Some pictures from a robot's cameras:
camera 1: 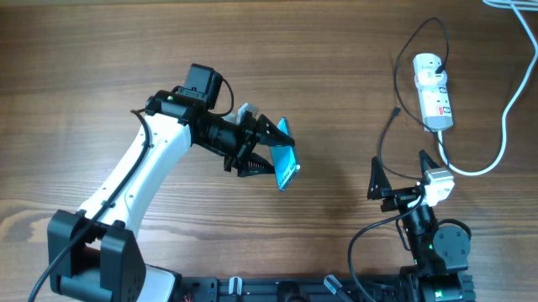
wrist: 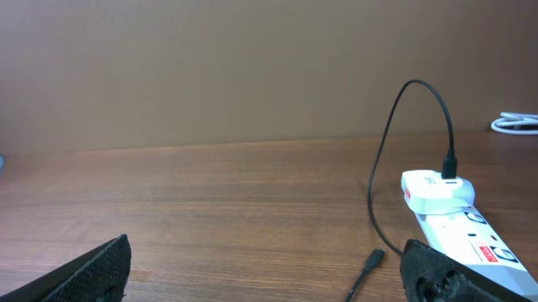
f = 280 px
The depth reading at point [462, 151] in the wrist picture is 49.2 centimetres.
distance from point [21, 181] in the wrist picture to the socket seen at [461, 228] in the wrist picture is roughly 83.1 centimetres
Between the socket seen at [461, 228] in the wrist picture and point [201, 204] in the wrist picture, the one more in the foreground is the socket seen at [461, 228] in the wrist picture.
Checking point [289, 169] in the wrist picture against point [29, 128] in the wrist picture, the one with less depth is point [289, 169] in the wrist picture.
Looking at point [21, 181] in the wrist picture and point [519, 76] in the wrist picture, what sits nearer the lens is point [519, 76] in the wrist picture.
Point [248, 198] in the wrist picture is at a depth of 44.6 centimetres.
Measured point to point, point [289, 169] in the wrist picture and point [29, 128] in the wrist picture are 72.0 centimetres apart.
